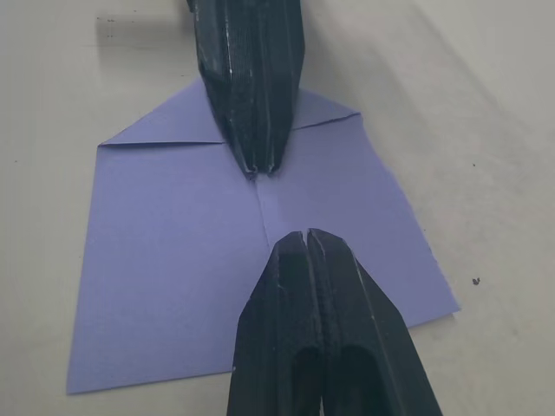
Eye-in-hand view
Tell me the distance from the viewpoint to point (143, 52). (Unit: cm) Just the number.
13.1
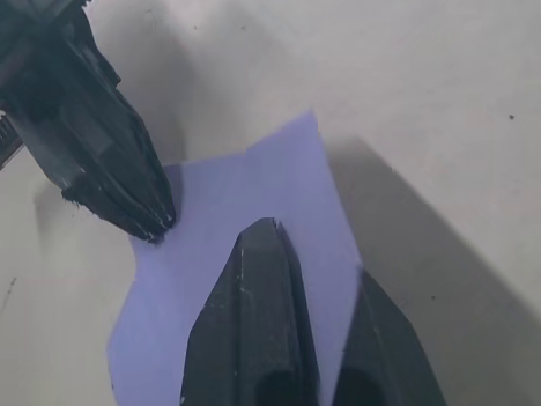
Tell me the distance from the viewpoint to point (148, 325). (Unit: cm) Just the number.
12.6
